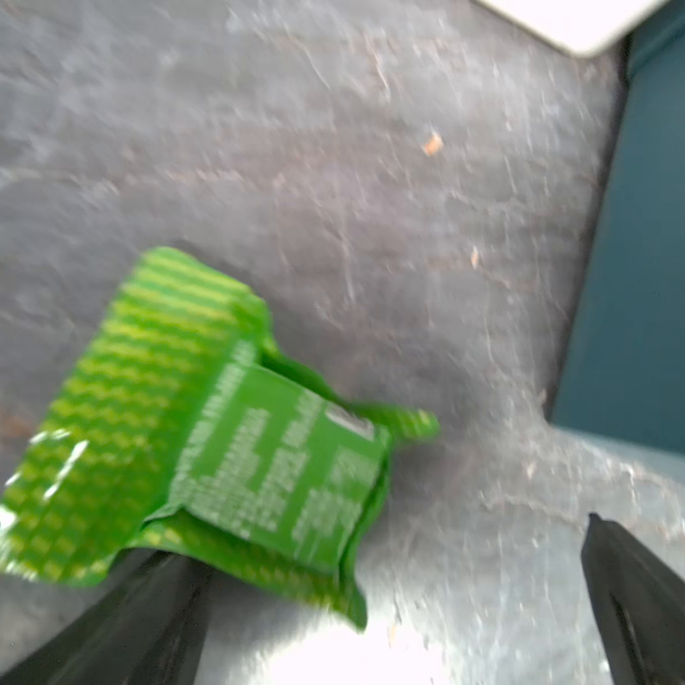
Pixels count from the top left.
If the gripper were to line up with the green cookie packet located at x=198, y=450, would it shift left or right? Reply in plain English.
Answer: The answer is left.
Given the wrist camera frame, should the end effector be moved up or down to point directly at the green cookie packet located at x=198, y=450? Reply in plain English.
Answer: The gripper should go up.
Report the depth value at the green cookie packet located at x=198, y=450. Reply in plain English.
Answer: Approximately 8.4 centimetres.
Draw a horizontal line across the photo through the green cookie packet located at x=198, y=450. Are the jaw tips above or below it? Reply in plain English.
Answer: The jaw tips appear below the green cookie packet located at x=198, y=450 in the photo.
